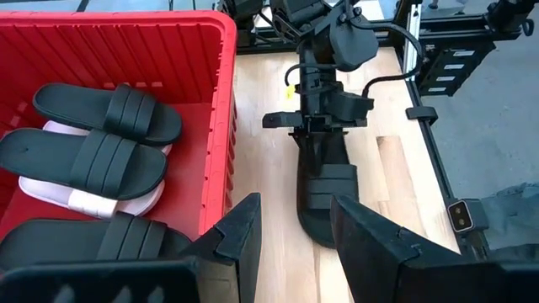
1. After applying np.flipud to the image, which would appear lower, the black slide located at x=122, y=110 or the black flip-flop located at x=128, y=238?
the black slide
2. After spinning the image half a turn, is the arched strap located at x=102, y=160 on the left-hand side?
no
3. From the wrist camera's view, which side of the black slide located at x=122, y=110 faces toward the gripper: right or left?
right
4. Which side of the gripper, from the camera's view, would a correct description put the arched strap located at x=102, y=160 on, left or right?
left
